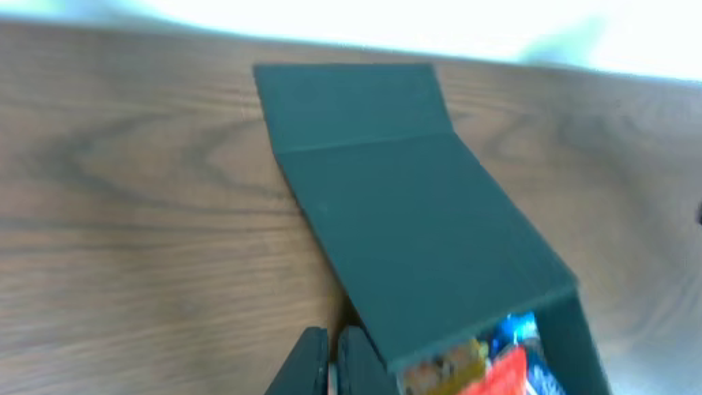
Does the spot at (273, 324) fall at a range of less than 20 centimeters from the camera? No.
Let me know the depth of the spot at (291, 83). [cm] 37.2 centimeters.
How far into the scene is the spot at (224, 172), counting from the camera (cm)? 32.5 centimeters.
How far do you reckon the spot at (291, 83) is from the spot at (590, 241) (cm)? 39.4 centimeters.
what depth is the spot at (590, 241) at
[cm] 52.7 centimeters.
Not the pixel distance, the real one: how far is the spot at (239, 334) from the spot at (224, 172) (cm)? 11.7 centimeters.
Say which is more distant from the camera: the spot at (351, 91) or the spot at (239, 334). The spot at (351, 91).
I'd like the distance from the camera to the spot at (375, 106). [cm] 41.1 centimeters.
